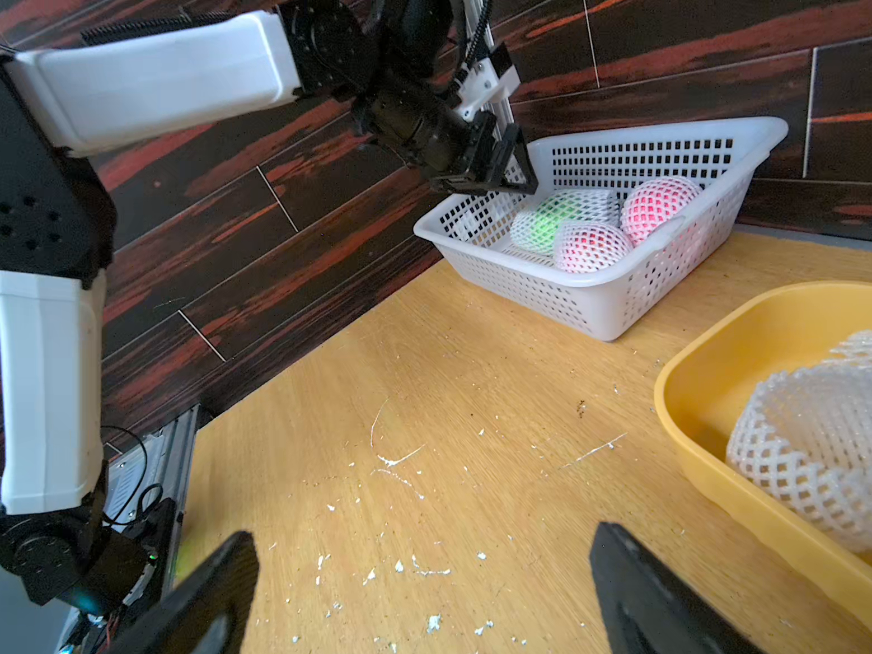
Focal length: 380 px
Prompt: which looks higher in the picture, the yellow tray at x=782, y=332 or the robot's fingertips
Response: the yellow tray at x=782, y=332

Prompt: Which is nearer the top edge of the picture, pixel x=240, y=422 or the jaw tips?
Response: pixel x=240, y=422

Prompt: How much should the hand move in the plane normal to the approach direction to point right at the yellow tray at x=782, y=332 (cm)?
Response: right: 26.0 cm and down: 3.2 cm

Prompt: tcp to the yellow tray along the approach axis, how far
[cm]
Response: 18.0 cm

